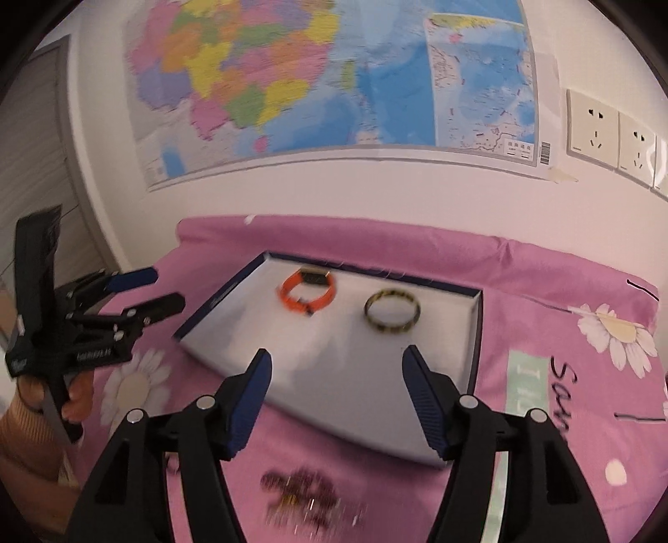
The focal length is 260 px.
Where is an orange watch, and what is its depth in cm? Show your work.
Position in the image: (309, 276)
Opposite edges: (283, 305), (332, 275)
Size in pixels = √((332 - 283)² + (305 - 275)²) = 57 px
Actual size ≈ 6.9 cm
Depth = focal length · actual size / size in pixels = 260 · 6.9 / 57 = 31.5 cm
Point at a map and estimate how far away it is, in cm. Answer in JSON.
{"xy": [230, 82], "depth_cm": 30.4}
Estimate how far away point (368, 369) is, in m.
0.227
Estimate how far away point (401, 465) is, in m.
0.153
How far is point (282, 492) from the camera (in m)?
0.145
